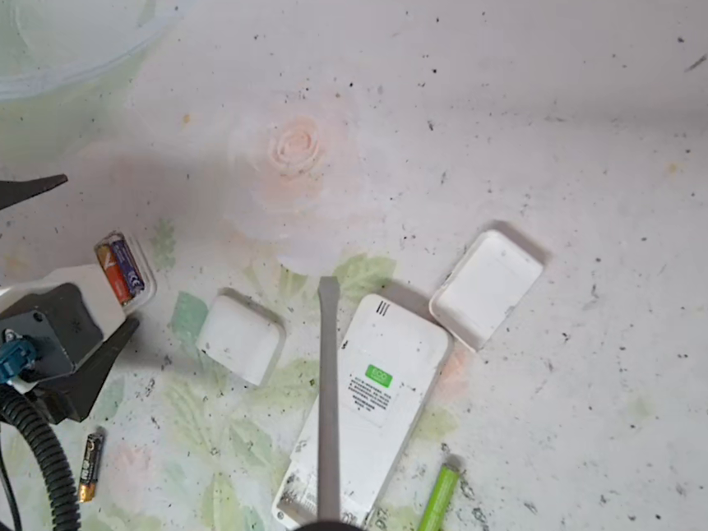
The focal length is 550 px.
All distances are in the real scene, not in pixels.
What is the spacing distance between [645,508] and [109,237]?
358mm

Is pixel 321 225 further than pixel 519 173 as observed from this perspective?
Yes

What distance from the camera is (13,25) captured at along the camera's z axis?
0.458m

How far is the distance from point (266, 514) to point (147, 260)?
7.10 inches

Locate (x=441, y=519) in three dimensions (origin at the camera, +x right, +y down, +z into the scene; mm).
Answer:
(47, 128, 289)

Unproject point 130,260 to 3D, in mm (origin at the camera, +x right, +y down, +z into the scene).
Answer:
(-155, -2, 375)

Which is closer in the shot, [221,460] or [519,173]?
[519,173]

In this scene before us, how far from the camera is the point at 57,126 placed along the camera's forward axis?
427mm

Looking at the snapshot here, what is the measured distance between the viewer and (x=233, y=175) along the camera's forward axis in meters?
0.370

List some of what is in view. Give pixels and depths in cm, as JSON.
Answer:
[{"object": "large remote", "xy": [377, 391], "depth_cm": 29.9}, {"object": "black battery", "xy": [91, 465], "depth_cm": 36.2}, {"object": "green battery", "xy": [438, 506], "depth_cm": 28.8}]

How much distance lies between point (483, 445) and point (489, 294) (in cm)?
7.6

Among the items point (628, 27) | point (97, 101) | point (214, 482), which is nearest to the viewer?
point (628, 27)

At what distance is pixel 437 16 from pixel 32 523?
1.388 ft

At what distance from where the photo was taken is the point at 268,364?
0.332 m

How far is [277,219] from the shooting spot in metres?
0.355

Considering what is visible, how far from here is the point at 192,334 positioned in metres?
0.361

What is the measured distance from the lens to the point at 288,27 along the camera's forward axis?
14.74 inches

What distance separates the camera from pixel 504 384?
0.973ft
